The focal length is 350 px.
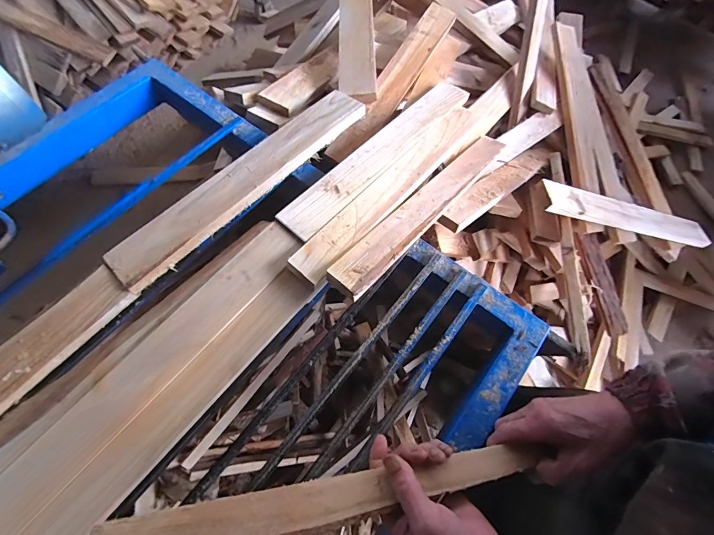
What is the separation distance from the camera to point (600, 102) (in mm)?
869

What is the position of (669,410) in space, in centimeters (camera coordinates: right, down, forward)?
(27.9, 12.8, 31.4)

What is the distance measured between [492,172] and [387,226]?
0.356m

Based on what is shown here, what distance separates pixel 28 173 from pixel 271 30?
35.90 inches

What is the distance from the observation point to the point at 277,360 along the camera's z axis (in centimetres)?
97.7

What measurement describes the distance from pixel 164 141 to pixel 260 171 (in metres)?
1.412

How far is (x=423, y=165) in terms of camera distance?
1.987 feet

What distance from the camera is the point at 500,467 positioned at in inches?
13.95

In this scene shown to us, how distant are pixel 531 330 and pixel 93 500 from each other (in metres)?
0.568

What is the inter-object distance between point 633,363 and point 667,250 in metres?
0.532

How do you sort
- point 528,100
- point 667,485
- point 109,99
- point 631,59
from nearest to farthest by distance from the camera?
point 667,485
point 109,99
point 528,100
point 631,59

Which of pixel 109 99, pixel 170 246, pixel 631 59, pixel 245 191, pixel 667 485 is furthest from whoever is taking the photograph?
pixel 631 59

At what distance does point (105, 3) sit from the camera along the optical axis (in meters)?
1.248

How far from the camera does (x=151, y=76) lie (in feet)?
2.199

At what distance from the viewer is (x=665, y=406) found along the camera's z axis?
0.313 meters

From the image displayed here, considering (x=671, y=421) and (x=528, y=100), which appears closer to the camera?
(x=671, y=421)

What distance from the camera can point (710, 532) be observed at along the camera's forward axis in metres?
0.199

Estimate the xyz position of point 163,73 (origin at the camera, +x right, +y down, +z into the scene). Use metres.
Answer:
(-0.369, -0.371, 0.673)

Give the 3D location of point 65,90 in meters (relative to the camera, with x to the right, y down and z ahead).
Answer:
(-1.012, -0.617, 1.224)

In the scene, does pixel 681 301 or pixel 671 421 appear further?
pixel 681 301

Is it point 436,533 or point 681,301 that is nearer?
point 436,533

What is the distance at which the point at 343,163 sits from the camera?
58.7 cm

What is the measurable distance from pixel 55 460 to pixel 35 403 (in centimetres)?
7.3
